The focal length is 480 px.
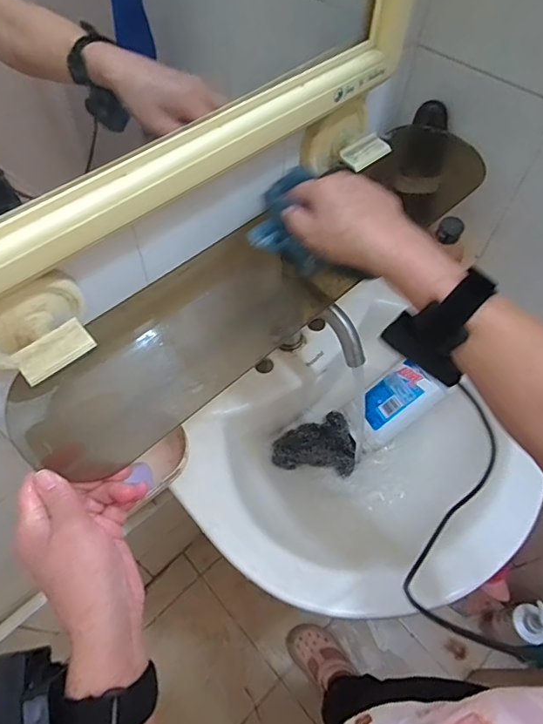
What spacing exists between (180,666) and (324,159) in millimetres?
1200

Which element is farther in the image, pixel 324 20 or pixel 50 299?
pixel 324 20

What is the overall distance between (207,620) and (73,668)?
42.35 inches

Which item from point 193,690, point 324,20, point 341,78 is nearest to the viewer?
point 341,78

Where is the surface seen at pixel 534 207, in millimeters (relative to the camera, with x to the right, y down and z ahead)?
(332, -197, 618)

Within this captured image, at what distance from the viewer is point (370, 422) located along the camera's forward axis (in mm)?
739

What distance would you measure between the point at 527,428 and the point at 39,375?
36.1 centimetres

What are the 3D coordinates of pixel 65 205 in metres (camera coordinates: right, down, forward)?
(-0.155, -0.119, 0.351)

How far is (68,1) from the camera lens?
107.3cm

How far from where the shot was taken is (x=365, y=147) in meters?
0.542

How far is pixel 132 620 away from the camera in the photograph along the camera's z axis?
0.319 meters

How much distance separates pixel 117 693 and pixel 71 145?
39.75 inches

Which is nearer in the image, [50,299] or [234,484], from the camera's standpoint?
[50,299]

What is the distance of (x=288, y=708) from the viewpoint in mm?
1206

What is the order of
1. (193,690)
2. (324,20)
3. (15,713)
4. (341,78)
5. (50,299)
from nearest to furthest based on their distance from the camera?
(15,713) → (50,299) → (341,78) → (324,20) → (193,690)

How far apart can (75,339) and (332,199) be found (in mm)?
244

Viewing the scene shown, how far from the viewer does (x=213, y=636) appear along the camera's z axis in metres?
1.253

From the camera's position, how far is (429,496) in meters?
0.710

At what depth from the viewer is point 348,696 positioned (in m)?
1.074

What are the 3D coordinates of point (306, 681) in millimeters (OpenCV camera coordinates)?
(82, 776, 1235)

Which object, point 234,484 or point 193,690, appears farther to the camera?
point 193,690

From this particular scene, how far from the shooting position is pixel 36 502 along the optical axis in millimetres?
339
